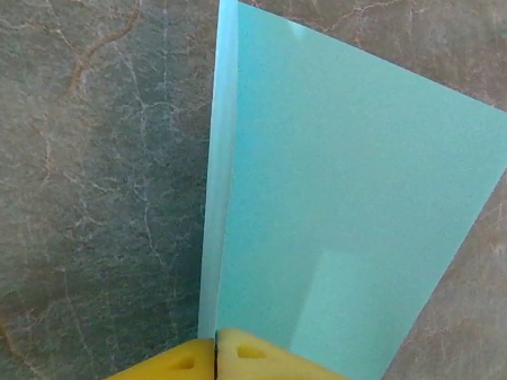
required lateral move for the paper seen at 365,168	right
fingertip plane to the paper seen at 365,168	9.4 cm
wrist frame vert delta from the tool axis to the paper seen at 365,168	0.4 cm up
